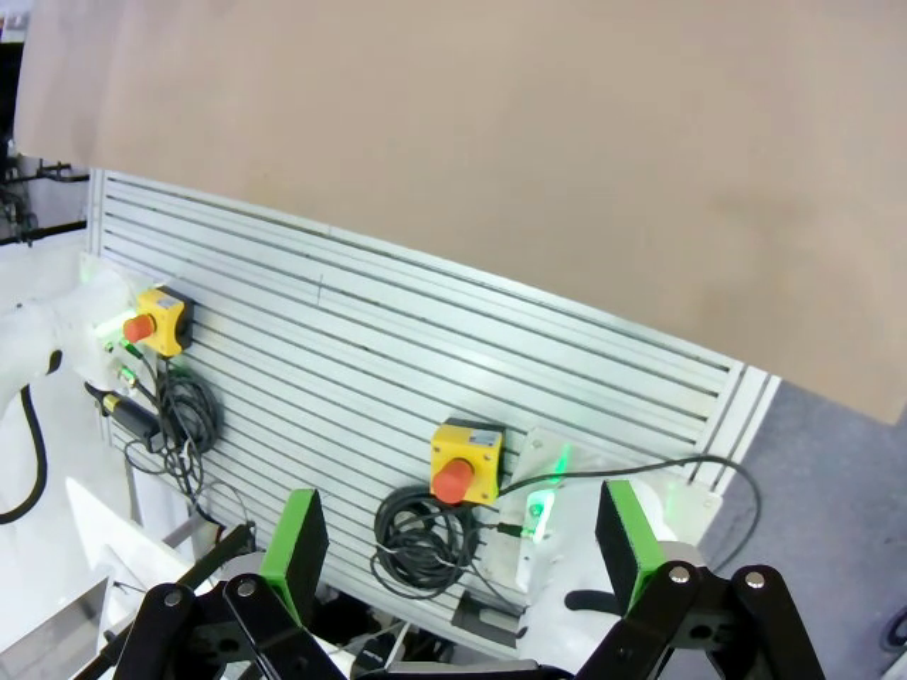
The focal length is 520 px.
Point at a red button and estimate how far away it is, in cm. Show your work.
Pixel: (451, 482)
Endpoints: (442, 499), (463, 461)
Span in the image = √((463 - 442)² + (499 - 461)²) = 43 px
Physical span ≈ 4.7 cm
Depth = focal length · physical span / span in the image = 520 · 4.7 / 43 = 56.8 cm
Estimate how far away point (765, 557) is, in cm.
129.8
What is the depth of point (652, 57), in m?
0.303
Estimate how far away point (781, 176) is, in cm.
29.9
